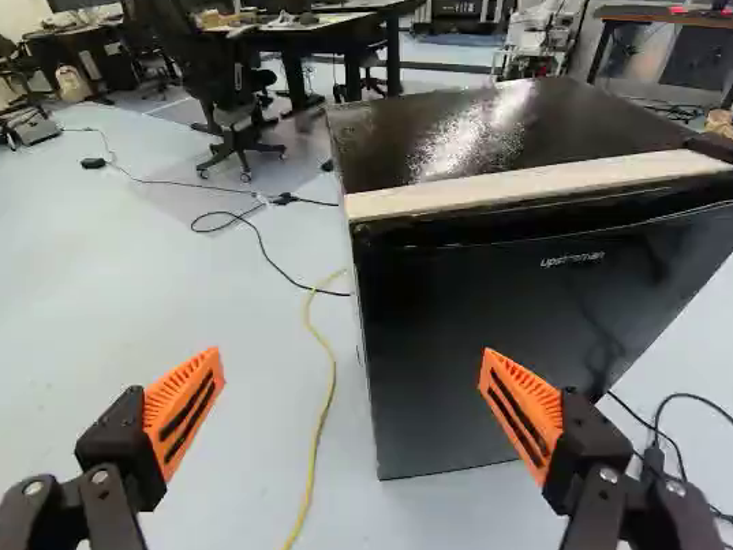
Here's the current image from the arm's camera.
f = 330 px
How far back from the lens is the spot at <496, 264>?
Maybe 355 mm.
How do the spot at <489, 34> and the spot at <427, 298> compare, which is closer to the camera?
The spot at <427, 298>.
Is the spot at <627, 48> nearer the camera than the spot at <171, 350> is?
No
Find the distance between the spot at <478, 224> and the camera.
Around 334 mm.
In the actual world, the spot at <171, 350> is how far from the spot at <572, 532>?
Estimated: 1360 mm.
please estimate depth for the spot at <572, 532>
87 mm.
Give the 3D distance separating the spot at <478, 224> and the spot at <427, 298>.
It comes to 98 mm.
